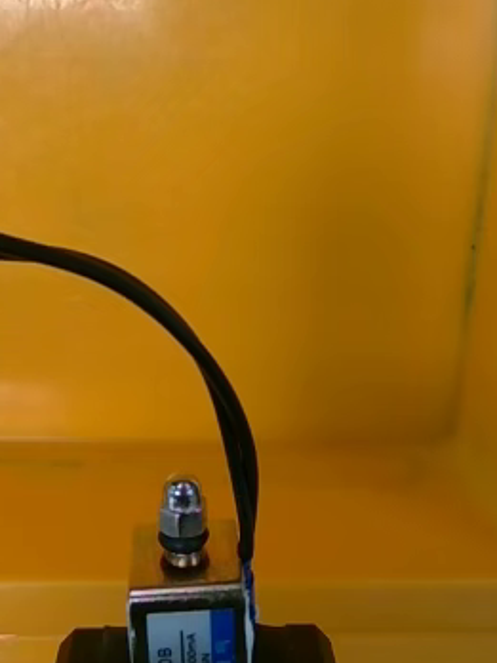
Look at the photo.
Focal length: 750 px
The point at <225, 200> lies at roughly twenty-two centimetres from the camera.
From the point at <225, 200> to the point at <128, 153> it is three centimetres.
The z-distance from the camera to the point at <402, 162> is twenty-two centimetres.
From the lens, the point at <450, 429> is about twenty-five centimetres away.
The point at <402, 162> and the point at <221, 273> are six centimetres apart.
